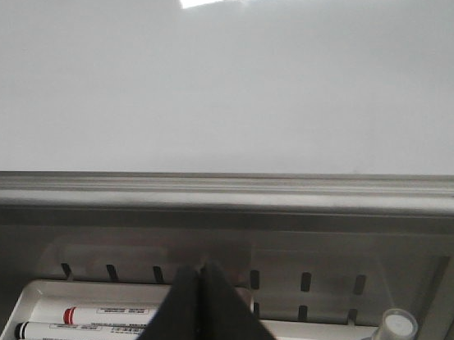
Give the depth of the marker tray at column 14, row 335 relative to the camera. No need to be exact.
32cm
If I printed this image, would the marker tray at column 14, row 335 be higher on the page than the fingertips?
no
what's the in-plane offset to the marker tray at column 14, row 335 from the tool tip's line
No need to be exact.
left by 15cm and down by 16cm
